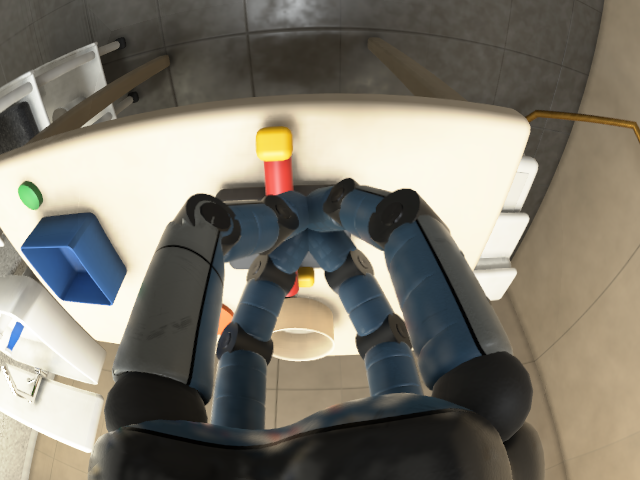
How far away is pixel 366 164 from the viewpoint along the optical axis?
0.965ft

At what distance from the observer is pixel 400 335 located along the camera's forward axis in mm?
115

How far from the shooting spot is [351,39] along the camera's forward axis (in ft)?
2.796

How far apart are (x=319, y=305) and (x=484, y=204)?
0.872 ft

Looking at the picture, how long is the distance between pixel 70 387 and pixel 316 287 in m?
1.055

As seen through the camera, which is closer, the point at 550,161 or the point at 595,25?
the point at 595,25

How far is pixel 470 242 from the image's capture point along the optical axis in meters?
0.373

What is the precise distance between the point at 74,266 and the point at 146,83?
838mm

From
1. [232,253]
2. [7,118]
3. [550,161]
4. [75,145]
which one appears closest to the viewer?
[232,253]

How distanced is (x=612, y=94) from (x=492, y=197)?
1.153 metres

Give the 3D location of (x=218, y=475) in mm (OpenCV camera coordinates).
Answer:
(-13, 30, 30)

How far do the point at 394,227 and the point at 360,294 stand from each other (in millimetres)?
52

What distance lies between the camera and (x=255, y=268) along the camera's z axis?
131 millimetres

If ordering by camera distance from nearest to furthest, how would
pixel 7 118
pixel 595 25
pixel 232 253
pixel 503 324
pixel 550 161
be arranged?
pixel 232 253 < pixel 7 118 < pixel 595 25 < pixel 550 161 < pixel 503 324

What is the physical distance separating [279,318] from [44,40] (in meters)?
1.399

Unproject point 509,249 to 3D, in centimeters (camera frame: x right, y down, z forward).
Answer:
(70.6, 3.5, 100.3)

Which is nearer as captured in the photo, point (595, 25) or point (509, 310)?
point (595, 25)

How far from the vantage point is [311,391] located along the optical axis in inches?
51.47

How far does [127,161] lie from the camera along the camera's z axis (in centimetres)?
27.9

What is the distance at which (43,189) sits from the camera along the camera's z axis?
291 mm

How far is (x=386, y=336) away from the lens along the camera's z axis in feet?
0.370

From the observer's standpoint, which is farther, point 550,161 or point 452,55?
point 550,161

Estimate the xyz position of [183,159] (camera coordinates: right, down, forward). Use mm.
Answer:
(-137, -81, 283)
